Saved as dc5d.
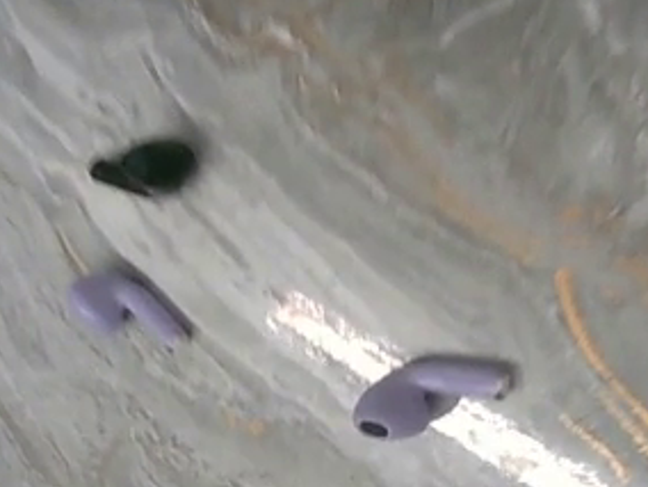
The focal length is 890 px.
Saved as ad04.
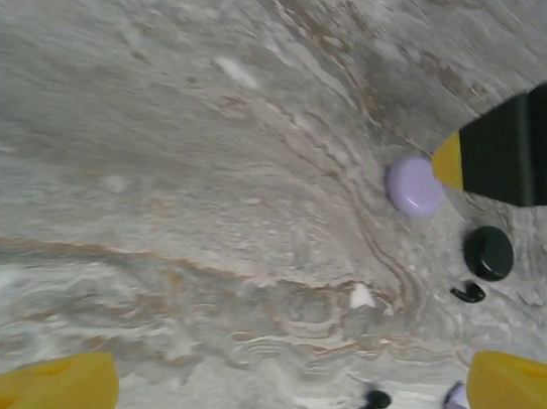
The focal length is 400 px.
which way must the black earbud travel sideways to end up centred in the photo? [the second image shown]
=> left
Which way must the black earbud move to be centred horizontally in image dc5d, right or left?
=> right
